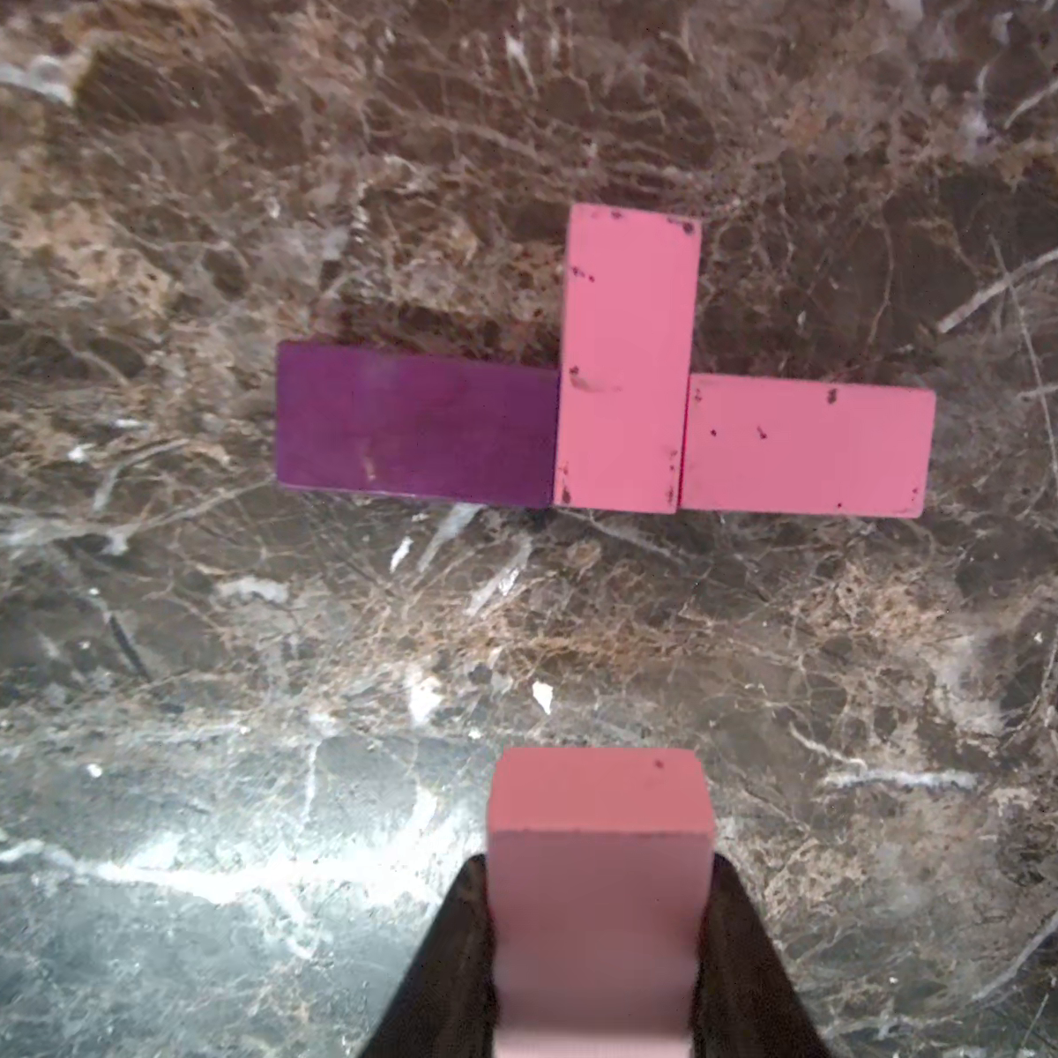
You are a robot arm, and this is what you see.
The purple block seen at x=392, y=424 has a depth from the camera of 13cm.
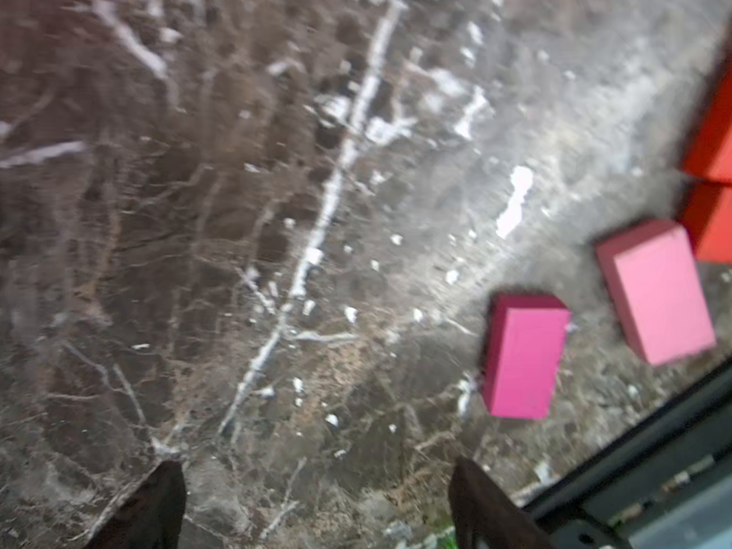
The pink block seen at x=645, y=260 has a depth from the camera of 16cm.
